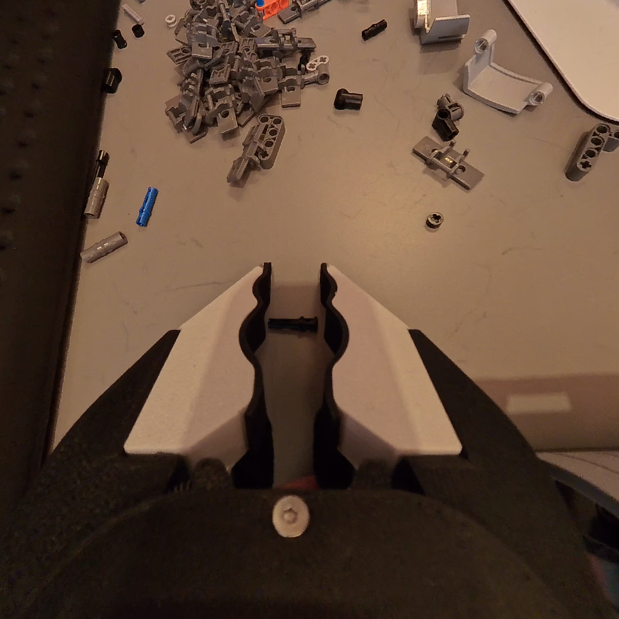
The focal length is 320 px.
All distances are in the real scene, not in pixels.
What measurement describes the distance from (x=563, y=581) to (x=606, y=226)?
0.170 metres

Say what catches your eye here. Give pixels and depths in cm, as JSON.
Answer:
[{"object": "curved panel", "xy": [502, 83], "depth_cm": 18.1}, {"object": "black pin", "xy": [293, 324], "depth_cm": 15.3}, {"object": "orange brick", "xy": [275, 4], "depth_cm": 20.7}, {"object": "grey table", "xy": [448, 288], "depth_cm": 15.7}, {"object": "blue pin", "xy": [147, 206], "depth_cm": 17.5}, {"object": "white tray", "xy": [571, 43], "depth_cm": 18.2}]

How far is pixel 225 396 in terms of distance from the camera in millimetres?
73

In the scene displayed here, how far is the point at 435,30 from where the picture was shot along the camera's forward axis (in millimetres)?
179

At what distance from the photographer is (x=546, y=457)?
81 mm

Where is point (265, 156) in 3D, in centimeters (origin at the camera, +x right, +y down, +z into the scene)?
(-2.7, -8.9, 18.0)

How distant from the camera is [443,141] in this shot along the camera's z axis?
0.581 ft

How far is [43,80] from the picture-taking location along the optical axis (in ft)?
0.599

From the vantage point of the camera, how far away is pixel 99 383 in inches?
6.13

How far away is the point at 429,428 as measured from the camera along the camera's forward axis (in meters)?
0.069

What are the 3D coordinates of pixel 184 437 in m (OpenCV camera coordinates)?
(-0.026, 0.026, 0.064)

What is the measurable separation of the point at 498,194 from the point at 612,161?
58 mm

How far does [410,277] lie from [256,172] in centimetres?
10.6

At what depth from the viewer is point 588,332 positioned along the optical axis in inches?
5.78
